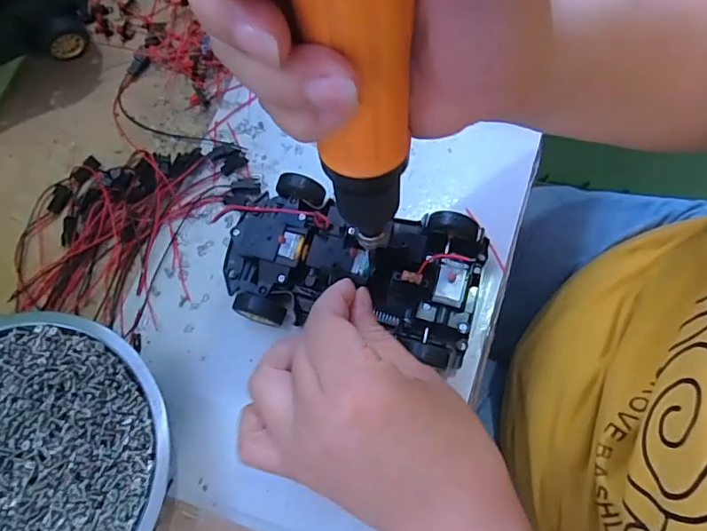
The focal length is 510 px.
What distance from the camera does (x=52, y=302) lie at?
306 mm

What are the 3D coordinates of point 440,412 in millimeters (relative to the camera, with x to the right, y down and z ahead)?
(33, 56, 193)

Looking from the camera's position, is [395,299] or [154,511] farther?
[395,299]

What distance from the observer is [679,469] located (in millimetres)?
201

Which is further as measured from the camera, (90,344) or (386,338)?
(90,344)

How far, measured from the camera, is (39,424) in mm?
250

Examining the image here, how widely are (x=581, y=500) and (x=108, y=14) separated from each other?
44.7 cm

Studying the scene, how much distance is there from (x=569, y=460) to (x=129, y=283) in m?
0.285

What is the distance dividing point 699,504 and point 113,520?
24.9 cm

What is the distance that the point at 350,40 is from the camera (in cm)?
12.7

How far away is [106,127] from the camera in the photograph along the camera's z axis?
0.344 meters

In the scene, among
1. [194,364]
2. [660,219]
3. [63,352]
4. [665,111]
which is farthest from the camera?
[660,219]

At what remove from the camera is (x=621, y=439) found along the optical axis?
25.0 centimetres

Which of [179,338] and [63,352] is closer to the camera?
[63,352]

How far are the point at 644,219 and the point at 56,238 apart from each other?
0.434 m

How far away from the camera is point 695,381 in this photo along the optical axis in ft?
0.682

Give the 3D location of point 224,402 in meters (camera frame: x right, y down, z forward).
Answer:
(-0.074, 0.079, 0.292)

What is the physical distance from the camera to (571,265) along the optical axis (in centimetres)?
40.6

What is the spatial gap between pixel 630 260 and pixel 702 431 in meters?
0.167

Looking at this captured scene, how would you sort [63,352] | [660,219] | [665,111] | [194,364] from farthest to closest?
[660,219] → [194,364] → [63,352] → [665,111]

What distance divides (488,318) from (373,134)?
0.570 ft

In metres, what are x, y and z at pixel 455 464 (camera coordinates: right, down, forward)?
(0.038, 0.075, 0.191)

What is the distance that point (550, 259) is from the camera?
0.415 metres
